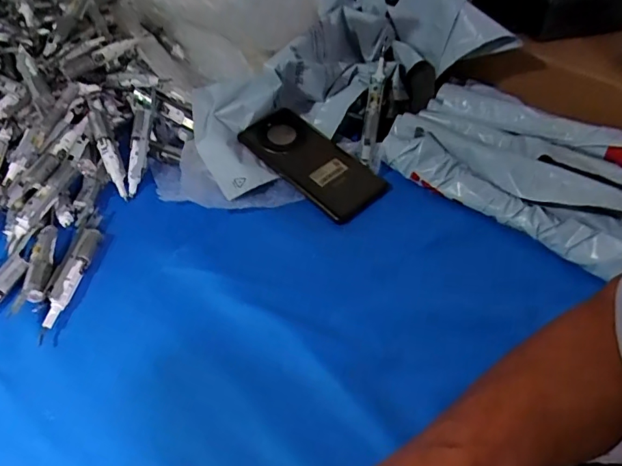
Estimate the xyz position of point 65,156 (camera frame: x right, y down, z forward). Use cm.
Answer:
(-26.1, -8.2, 49.9)

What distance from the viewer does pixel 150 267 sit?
1.483 ft

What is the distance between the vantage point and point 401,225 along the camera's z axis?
464 millimetres

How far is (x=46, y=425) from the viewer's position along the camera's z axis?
0.36 m

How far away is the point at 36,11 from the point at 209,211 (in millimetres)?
383

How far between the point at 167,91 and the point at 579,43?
45.8 cm

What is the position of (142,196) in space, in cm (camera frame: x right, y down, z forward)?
(-18.2, -4.0, 50.8)

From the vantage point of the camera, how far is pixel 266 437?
0.35 metres

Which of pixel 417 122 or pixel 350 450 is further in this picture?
pixel 417 122

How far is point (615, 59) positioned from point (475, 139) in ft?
0.54

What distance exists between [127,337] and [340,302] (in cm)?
18.9

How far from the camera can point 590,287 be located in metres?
0.40

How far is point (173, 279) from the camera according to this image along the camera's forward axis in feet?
1.45

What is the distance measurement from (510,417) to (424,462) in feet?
0.20

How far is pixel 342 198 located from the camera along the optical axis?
47.8cm

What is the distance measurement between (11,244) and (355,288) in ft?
1.12

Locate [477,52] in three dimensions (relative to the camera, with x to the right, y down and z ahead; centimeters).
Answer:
(17.1, -18.5, 48.1)

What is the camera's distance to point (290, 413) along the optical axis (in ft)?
1.17

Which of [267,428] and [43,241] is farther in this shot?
[43,241]

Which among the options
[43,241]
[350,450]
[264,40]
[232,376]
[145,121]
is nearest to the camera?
[350,450]

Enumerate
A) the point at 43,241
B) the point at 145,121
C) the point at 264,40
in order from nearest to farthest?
the point at 43,241
the point at 145,121
the point at 264,40

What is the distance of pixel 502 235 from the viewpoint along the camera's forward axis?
0.44 meters
